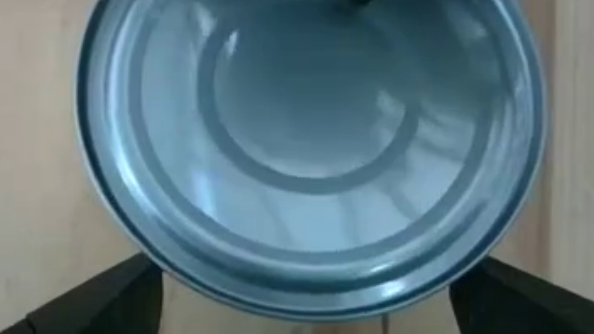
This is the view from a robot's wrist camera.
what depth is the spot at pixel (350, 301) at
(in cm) In camera coordinates, the spot at pixel (350, 301) has a depth of 9.5 centimeters.
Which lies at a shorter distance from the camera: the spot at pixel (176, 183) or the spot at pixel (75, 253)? Checking the spot at pixel (176, 183) against the spot at pixel (75, 253), the one with less depth is the spot at pixel (176, 183).
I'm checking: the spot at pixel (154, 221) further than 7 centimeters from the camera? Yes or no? Yes.
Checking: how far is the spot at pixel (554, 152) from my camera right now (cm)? The depth of the spot at pixel (554, 152) is 15.2 centimeters.
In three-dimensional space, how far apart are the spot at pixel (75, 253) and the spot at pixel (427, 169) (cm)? Taking depth into account, the spot at pixel (75, 253) and the spot at pixel (427, 169) are 8.1 centimeters apart.
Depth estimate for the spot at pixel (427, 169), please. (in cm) The spot at pixel (427, 169) is at a depth of 10.3 centimeters.
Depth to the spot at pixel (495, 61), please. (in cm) Measured from the camera, the spot at pixel (495, 61) is 10.7 centimeters away.
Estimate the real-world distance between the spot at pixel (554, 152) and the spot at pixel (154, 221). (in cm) The Euclidean distance from the spot at pixel (554, 152) to the spot at pixel (154, 221) measures 11.2 centimeters.
